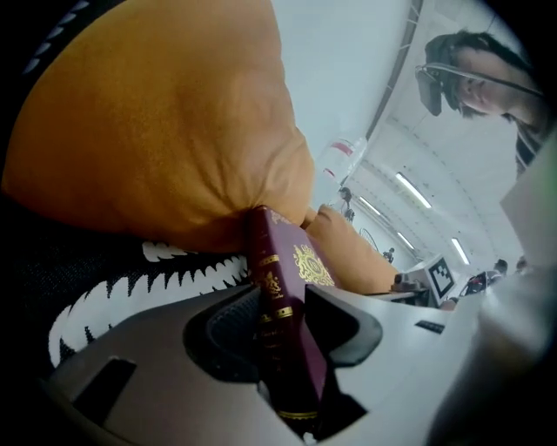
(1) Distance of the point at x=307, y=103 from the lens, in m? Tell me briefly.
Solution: I'd say 0.45 meters.
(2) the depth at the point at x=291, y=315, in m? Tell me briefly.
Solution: Close to 0.09 meters.
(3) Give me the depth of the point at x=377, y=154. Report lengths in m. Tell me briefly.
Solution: The camera is 2.56 meters from the point at x=377, y=154.
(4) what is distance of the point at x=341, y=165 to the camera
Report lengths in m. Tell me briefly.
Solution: That's 0.92 meters.
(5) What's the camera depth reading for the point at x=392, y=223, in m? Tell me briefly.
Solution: 4.44 meters.
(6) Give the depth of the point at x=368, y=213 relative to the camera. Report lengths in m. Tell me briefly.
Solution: 4.98 meters, roughly.
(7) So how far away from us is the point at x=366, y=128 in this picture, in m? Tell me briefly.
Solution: It's roughly 1.77 meters from the lens.
